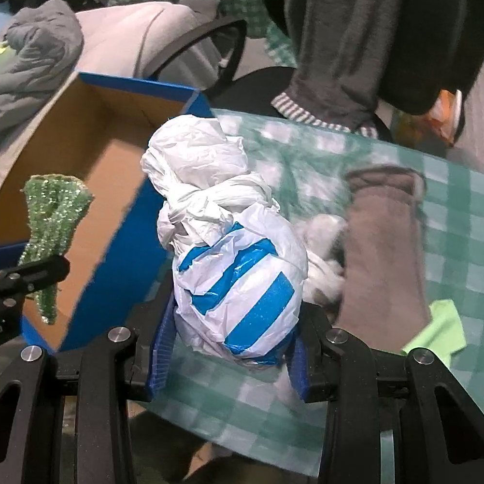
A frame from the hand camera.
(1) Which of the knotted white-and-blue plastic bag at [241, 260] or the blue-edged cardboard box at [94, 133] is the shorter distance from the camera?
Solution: knotted white-and-blue plastic bag
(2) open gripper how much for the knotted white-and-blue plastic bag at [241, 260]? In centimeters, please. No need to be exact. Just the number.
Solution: 4
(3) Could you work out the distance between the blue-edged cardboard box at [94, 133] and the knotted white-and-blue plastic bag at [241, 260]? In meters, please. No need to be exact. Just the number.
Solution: 0.42
